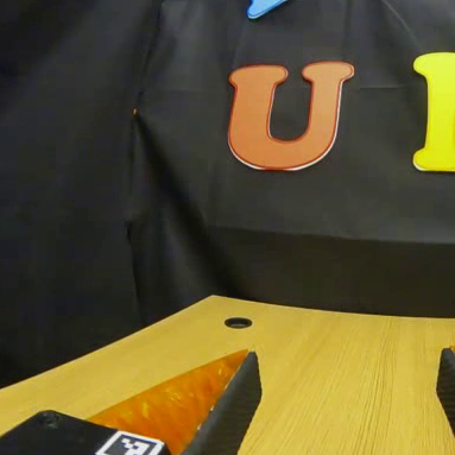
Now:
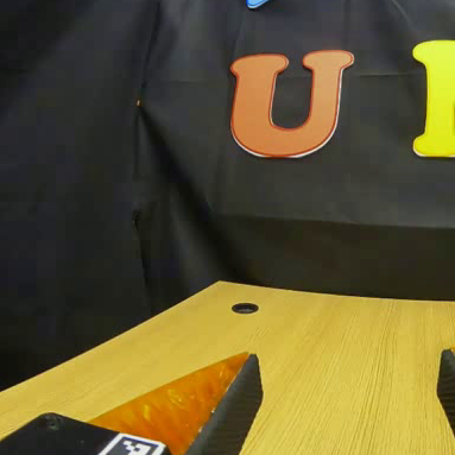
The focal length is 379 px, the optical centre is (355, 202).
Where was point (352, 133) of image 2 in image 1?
[351, 146]
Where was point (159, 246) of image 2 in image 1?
[152, 258]
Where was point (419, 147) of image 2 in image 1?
[420, 161]
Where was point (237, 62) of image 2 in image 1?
[235, 72]
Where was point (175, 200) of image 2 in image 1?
[169, 211]
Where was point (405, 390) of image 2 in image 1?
[406, 407]
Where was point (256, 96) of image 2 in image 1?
[254, 108]
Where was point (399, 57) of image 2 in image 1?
[400, 70]
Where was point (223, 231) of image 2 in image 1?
[217, 245]
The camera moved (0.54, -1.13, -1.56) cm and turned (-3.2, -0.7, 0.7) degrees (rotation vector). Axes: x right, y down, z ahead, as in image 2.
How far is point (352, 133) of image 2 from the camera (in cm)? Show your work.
Match in image 1: (351, 146)
Lens distortion: too large to triangulate
Depth ≈ 77.2 cm
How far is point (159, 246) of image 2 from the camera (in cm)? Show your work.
Match in image 1: (152, 258)
Lens distortion: too large to triangulate
Depth ≈ 82.3 cm
